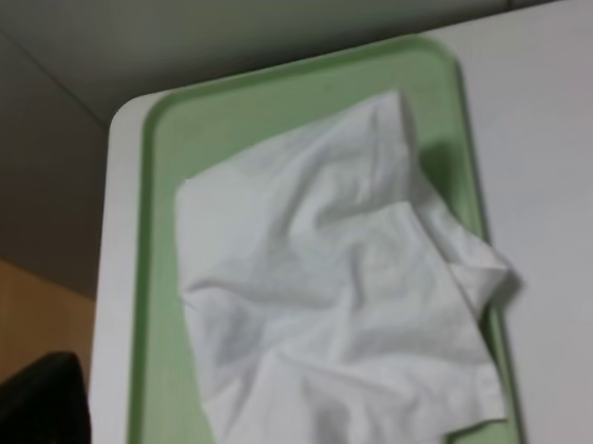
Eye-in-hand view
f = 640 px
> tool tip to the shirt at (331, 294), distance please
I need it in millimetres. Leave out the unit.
281
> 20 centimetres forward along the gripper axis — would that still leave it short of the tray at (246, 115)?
Yes.
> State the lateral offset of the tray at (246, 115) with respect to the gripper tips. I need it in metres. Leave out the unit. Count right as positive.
-0.067
